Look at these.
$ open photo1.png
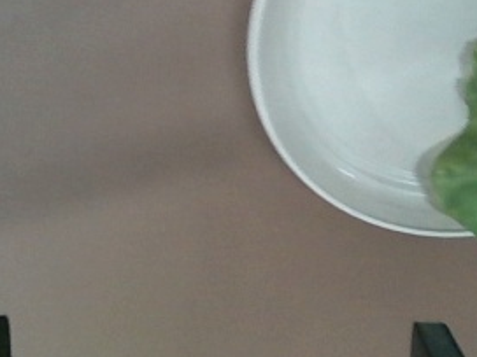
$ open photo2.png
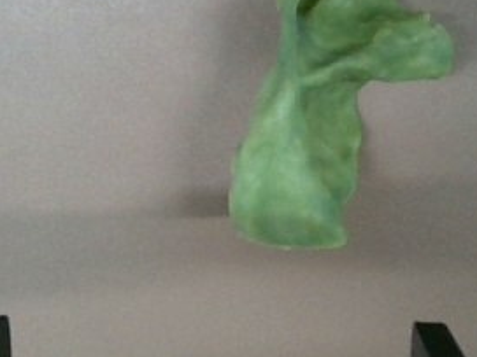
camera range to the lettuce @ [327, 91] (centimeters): 23.5
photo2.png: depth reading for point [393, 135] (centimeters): 26.3
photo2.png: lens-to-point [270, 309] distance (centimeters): 28.5
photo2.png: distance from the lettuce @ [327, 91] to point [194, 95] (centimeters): 5.5
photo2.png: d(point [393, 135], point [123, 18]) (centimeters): 11.3
